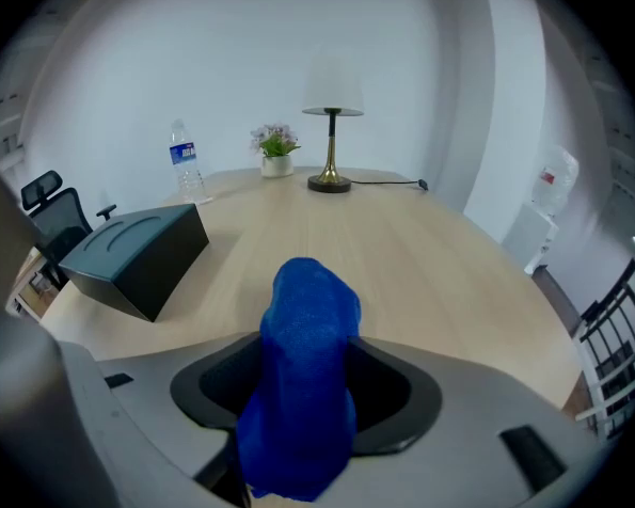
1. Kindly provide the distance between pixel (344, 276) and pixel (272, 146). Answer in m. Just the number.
0.54
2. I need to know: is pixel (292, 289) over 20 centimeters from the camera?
No.
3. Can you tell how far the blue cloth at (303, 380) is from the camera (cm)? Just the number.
7
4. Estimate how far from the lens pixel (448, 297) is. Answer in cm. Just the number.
17
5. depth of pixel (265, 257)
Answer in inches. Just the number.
8
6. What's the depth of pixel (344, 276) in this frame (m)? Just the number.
0.19
